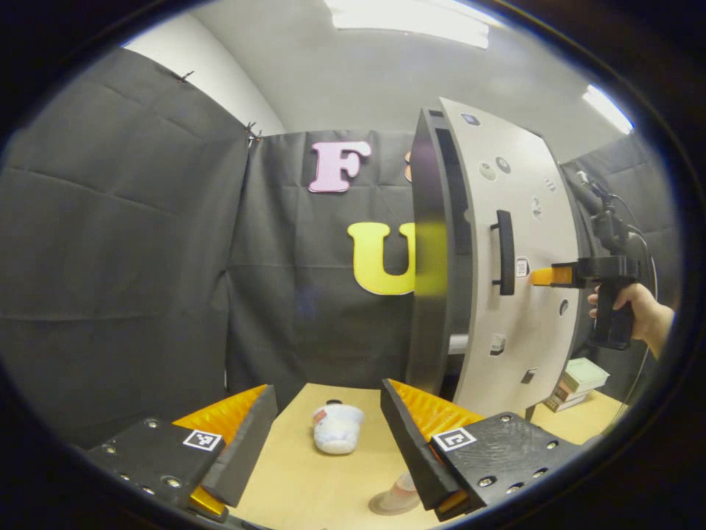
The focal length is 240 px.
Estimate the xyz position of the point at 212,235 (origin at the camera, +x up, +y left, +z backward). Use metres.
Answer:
(0.144, 0.579, -0.846)

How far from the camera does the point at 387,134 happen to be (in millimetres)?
1097

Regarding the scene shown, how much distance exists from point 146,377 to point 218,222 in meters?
0.755

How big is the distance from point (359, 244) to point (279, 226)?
368mm

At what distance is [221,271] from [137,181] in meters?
0.564

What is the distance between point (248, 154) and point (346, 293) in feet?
3.241

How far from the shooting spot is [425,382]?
1.602 feet

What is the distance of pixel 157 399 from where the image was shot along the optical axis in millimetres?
444

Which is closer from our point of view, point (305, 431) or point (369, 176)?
point (305, 431)

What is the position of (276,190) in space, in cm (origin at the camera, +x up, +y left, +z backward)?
(40.6, 35.8, -102.3)

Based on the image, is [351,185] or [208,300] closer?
[208,300]

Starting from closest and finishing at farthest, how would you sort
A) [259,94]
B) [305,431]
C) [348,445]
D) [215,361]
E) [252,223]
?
[348,445], [305,431], [215,361], [252,223], [259,94]

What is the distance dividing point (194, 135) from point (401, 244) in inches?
40.49

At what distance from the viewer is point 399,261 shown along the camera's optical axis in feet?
3.114

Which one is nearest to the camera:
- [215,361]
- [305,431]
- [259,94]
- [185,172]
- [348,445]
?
[348,445]

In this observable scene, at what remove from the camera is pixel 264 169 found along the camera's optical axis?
104.2 cm

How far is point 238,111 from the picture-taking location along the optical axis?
1.414 m

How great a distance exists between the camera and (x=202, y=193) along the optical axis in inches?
30.51

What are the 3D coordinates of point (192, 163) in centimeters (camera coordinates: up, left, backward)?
(46.4, 62.1, -68.9)

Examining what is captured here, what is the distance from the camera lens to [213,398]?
0.718 meters

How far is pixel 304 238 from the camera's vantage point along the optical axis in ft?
3.250

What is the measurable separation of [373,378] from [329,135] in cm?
138.6

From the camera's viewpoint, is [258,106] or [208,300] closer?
[208,300]
